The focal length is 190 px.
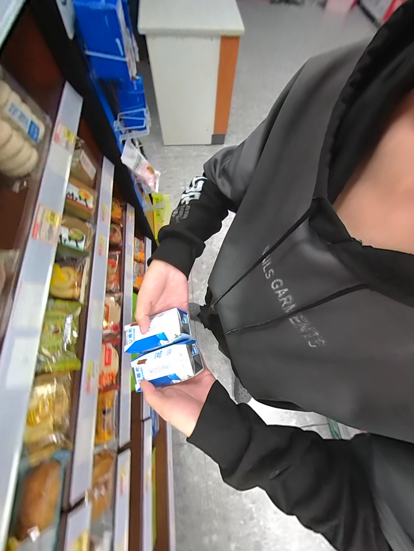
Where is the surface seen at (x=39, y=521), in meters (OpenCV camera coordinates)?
(-0.271, 0.399, 0.315)

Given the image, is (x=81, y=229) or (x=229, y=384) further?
(x=229, y=384)

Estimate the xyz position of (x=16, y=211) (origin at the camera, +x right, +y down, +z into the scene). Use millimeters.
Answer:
(-463, -156, 473)

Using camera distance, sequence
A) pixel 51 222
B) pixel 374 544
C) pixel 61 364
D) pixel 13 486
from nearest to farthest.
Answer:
pixel 374 544 < pixel 13 486 < pixel 51 222 < pixel 61 364

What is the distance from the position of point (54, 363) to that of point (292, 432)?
17.58 inches

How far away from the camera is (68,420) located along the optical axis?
15.27 inches

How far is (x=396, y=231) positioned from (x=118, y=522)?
895 mm

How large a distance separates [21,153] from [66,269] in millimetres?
247

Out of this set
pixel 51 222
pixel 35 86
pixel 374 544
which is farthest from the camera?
pixel 35 86

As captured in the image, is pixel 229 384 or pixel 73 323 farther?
pixel 229 384

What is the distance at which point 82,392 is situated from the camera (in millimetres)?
426

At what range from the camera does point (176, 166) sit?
2.08 metres

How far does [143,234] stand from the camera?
1127 millimetres

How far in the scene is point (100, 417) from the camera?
0.54 meters

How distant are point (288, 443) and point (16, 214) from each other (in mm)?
711

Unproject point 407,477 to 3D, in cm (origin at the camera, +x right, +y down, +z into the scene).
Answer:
(18.1, 18.2, 17.5)

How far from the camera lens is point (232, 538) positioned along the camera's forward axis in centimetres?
111.1

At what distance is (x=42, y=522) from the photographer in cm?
31.7

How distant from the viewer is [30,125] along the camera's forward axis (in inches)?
13.77

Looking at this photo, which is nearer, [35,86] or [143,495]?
[35,86]

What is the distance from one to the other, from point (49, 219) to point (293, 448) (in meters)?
0.51

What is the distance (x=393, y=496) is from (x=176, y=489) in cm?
143.2

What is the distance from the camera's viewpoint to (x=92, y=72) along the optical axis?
0.46 meters
